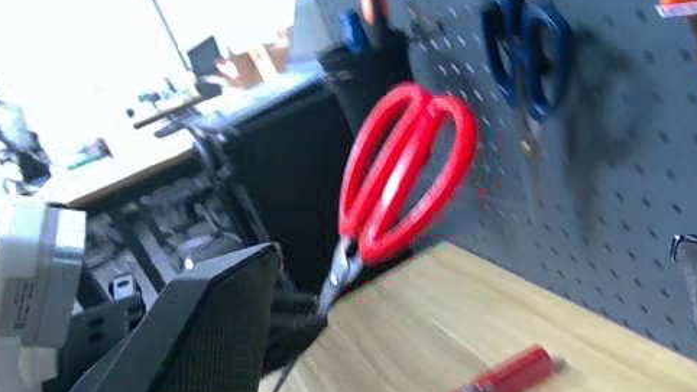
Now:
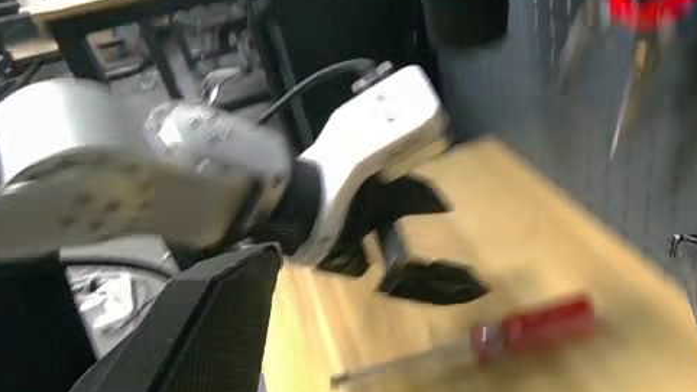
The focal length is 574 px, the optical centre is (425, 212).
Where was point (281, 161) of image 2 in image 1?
hidden
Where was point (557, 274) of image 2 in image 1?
[513, 337]
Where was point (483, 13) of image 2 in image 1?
hidden
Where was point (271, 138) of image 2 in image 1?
hidden
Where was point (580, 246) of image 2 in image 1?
[532, 312]
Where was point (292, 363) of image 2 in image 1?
out of view
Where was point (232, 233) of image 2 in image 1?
hidden
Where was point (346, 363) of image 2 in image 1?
out of view
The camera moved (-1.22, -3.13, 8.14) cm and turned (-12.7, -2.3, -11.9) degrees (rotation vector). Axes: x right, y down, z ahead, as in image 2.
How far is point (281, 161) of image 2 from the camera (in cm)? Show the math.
Match in image 1: hidden, so can't triangulate
Depth by eye: about 27.9 cm
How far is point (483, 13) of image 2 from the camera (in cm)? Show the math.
Match in image 1: hidden, so can't triangulate
Depth by eye: about 39.3 cm
